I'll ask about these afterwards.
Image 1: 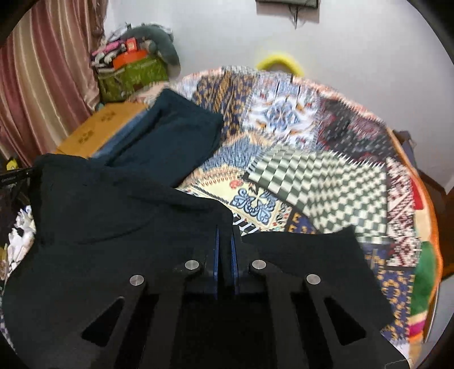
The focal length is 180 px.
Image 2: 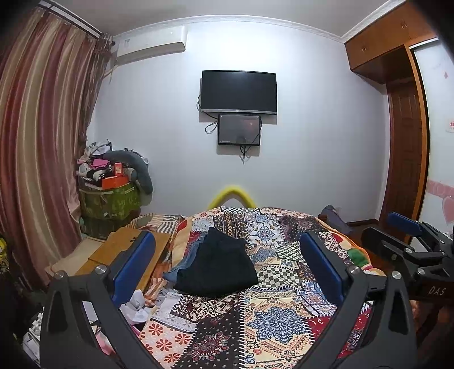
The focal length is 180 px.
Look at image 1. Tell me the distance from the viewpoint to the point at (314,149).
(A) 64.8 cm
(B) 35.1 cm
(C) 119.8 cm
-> B
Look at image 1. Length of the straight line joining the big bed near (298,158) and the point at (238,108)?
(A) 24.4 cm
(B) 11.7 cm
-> A
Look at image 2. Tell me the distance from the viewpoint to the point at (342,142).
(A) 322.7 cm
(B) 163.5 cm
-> B
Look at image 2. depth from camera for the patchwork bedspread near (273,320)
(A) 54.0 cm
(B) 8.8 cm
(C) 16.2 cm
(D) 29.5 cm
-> D
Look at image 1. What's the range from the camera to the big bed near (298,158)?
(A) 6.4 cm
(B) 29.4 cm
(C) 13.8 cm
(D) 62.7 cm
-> B
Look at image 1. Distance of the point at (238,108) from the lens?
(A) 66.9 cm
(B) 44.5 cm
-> B
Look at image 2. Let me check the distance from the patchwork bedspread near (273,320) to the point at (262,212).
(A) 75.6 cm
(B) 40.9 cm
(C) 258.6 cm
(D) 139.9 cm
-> A
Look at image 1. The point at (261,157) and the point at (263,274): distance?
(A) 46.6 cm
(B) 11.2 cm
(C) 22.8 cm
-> C
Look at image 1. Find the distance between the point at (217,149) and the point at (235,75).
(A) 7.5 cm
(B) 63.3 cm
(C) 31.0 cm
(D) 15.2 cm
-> C
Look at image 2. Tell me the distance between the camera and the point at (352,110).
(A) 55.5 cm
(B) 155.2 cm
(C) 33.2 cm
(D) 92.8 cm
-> B
